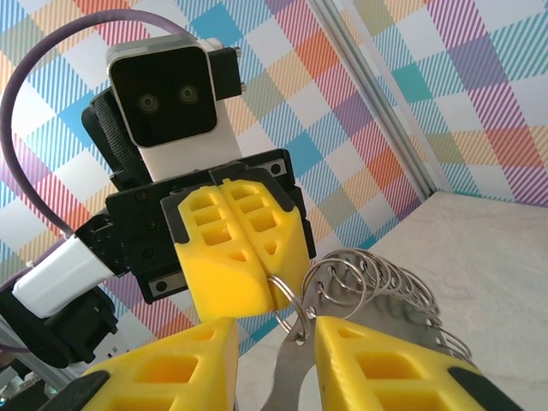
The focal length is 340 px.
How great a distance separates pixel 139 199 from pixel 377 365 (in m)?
0.132

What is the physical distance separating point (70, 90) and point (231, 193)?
73.1 cm

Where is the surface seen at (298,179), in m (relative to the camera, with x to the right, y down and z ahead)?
(0.073, -0.069, 0.861)

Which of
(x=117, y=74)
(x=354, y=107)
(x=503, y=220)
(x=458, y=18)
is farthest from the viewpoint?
(x=354, y=107)

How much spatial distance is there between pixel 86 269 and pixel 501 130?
0.713 m

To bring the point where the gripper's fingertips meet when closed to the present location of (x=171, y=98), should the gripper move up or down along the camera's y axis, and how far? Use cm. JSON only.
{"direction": "up", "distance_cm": 8.4}

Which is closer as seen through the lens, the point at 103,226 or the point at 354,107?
the point at 103,226

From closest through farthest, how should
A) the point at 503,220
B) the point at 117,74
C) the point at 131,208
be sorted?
the point at 117,74
the point at 131,208
the point at 503,220

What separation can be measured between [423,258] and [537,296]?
0.758 ft

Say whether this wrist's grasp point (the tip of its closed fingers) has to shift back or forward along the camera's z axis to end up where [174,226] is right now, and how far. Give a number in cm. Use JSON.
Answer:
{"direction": "forward", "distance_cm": 4.0}

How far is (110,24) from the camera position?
70.6cm

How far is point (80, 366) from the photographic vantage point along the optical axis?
45.3 centimetres

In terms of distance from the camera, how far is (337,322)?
84 mm

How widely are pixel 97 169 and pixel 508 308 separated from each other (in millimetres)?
819

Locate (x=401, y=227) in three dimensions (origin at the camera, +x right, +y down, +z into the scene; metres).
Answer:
(0.336, 0.053, 0.861)

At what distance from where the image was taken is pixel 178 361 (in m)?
0.071

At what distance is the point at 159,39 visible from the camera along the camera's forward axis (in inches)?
5.91

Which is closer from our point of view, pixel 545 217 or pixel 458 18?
pixel 458 18

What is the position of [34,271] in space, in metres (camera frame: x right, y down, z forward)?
(-0.256, 0.070, 0.363)

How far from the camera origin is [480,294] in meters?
0.558

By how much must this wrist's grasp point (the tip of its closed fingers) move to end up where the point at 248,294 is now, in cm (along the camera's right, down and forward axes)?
(-0.9, -0.6, 1.8)

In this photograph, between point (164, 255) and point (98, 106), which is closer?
point (164, 255)

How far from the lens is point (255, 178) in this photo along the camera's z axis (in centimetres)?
15.5

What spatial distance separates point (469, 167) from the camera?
765mm

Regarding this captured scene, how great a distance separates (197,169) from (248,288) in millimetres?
87

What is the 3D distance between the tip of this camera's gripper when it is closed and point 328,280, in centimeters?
4.9

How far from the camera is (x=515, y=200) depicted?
0.710 meters
